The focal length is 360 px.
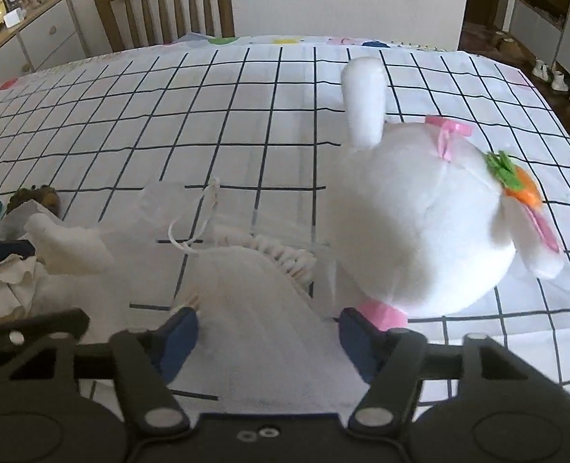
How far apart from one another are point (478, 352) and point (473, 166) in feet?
0.28

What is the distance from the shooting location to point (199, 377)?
0.17m

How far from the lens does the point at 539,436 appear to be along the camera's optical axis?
0.04 m

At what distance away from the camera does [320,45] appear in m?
0.38

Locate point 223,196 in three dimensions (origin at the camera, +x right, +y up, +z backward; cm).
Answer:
(-4.2, 2.5, -24.3)

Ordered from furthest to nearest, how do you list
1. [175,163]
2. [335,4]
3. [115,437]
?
[335,4] > [175,163] > [115,437]

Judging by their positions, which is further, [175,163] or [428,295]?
[175,163]

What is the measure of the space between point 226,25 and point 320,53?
61.3 cm

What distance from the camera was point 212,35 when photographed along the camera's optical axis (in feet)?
2.92

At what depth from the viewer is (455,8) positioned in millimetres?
894

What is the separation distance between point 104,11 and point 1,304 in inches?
42.25

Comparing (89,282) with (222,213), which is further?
(222,213)

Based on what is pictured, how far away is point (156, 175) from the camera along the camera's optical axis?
260 mm

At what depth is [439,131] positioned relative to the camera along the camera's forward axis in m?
0.14

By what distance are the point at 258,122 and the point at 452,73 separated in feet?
0.76

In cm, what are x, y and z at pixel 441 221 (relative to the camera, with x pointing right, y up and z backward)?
(6.3, 0.4, -13.3)

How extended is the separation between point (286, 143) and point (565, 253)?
0.23 metres

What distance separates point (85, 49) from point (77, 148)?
998mm

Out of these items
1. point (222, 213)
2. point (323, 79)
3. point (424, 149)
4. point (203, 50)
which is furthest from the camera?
point (203, 50)

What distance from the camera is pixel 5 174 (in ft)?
0.93

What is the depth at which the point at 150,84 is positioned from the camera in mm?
347

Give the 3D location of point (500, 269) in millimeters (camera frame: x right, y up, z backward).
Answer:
(100, -17, -143)
